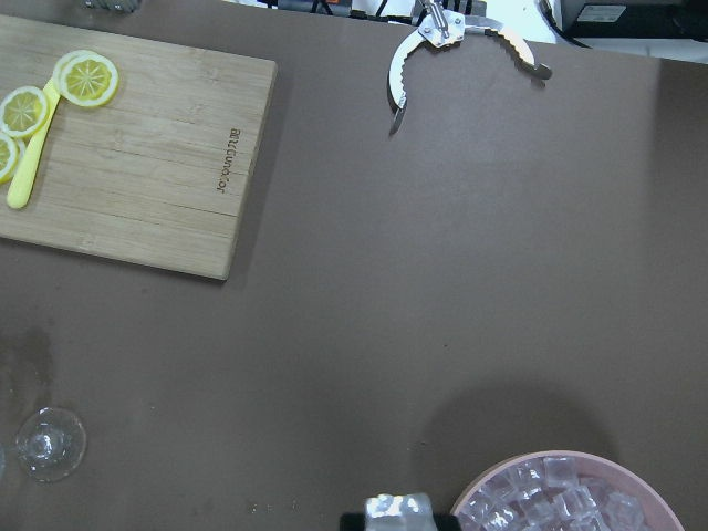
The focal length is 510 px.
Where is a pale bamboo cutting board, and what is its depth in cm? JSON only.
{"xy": [134, 187], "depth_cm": 52.4}
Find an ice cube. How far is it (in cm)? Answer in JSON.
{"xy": [561, 472], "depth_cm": 41.0}
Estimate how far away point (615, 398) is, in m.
0.49
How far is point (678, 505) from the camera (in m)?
0.47
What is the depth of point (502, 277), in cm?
51.6
